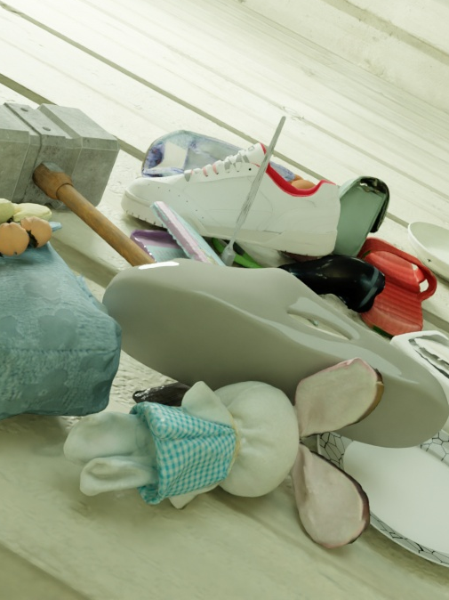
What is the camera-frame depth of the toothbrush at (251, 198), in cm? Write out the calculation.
Edge pixels: (282, 115), (227, 265)
Real span across the line of sight ~ 15.4 cm
Span in pixels = sqrt((282 - 227)**2 + (265 - 115)**2) = 160 px
Focal length ~ 820 px
Depth = focal length * real span / span in pixels = 820 * 15.4 / 160 = 78.9 cm
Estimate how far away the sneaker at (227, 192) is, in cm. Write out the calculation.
Edge pixels: (129, 183), (337, 225)
Real span across the line of sight ~ 23.1 cm
Span in pixels = sqrt((337 - 129)**2 + (225 - 183)**2) = 212 px
Depth = focal length * real span / span in pixels = 820 * 23.1 / 212 = 89.3 cm
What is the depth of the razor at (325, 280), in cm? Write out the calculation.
Edge pixels: (281, 265), (371, 307)
Real span across the line of sight ~ 10.8 cm
Span in pixels = sqrt((371 - 281)**2 + (307 - 265)**2) = 99 px
Depth = focal length * real span / span in pixels = 820 * 10.8 / 99 = 89.5 cm
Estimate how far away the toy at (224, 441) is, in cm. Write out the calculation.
Edge pixels: (64, 453), (361, 486)
Real span across the line of sight ~ 20.0 cm
Span in pixels = sqrt((361 - 64)**2 + (486 - 453)**2) = 299 px
Depth = focal length * real span / span in pixels = 820 * 20.0 / 299 = 54.8 cm
